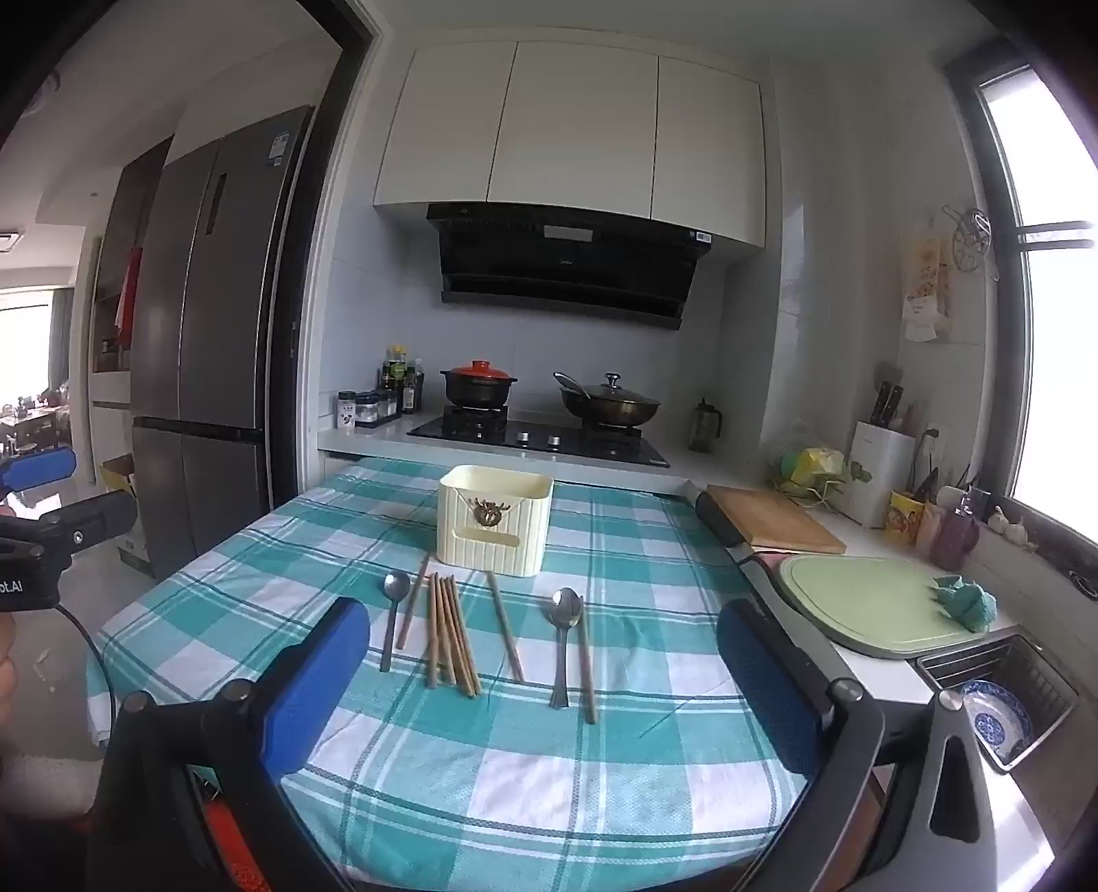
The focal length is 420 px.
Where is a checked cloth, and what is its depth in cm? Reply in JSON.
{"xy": [421, 788], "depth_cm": 25.2}
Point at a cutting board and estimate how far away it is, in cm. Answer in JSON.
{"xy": [764, 515], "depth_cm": 76.3}
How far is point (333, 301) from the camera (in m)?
1.030
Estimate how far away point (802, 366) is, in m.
1.038
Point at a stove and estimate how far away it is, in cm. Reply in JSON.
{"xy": [463, 425], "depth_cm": 131.7}
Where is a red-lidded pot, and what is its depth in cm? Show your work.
Position in the image: (474, 385)
Endpoints: (445, 384), (510, 384)
Apparent size = 510 − 445 = 65 px
Actual size ≈ 20.8 cm
Distance = focal length × actual size / apparent size = 420 × 20.8 / 65 = 134.4 cm
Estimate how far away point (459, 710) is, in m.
0.346
